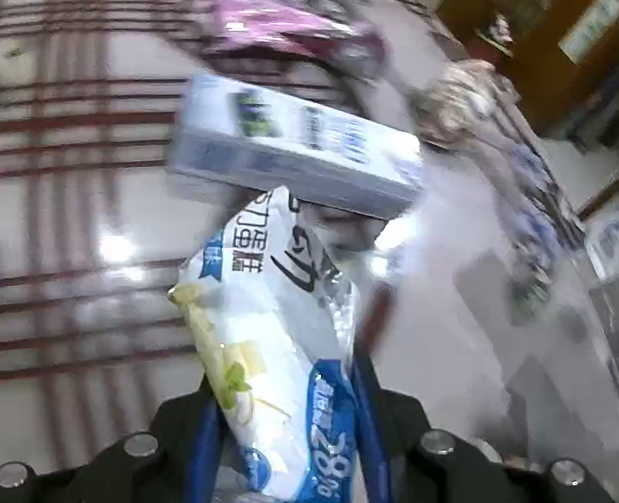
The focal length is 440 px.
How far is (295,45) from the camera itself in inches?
12.64

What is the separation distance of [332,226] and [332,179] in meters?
0.03

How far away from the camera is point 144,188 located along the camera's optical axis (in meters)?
0.23

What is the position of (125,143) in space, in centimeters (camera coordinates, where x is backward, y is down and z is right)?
(-23.7, -6.3, -10.7)

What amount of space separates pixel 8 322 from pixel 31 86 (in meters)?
0.16

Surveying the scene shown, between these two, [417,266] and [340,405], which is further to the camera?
[417,266]

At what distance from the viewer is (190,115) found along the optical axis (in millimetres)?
216

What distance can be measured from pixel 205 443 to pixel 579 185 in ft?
8.77

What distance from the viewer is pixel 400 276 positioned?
266mm

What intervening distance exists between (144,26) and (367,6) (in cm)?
28.2

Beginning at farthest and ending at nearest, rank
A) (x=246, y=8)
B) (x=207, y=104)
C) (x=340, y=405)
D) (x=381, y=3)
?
(x=381, y=3)
(x=246, y=8)
(x=207, y=104)
(x=340, y=405)

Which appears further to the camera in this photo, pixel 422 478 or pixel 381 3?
pixel 381 3

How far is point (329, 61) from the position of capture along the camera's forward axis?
0.35 meters

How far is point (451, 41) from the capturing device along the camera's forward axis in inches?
19.96

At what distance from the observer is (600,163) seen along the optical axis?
2551 millimetres

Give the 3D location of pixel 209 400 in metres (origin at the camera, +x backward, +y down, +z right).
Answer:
(-0.092, 0.033, -0.022)

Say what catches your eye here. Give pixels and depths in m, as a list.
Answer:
- patterned table (23,202): 0.194 m

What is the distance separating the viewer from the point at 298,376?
9.8cm
